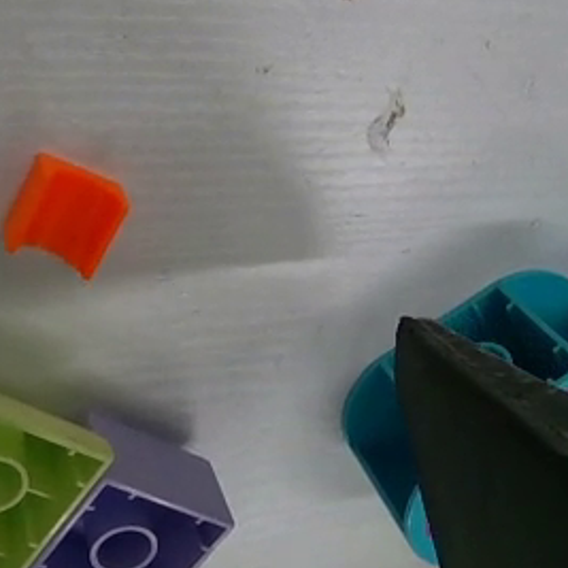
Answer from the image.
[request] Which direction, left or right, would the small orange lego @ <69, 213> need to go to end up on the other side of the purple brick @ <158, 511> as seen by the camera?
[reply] right
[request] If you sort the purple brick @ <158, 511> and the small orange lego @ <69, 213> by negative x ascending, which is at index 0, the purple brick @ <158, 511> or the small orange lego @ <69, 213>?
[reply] the purple brick
